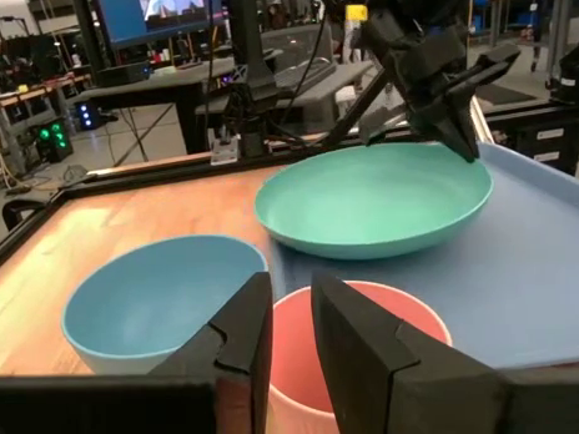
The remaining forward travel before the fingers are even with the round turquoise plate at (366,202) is 0.39 meters.
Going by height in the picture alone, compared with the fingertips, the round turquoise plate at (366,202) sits higher.
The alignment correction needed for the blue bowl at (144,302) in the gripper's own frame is 0.11 meters to the left and 0.15 meters down.
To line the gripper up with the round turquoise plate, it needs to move 0.14 meters to the right.
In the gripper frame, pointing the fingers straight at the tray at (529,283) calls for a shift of 0.23 meters to the right and 0.12 meters down.
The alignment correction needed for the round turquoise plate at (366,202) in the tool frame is 0.14 meters to the right and 0.11 meters down.
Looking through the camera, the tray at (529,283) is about 0.34 meters away.
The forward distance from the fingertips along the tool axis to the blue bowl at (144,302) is 0.23 meters.
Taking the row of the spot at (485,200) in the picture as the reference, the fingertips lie below it.
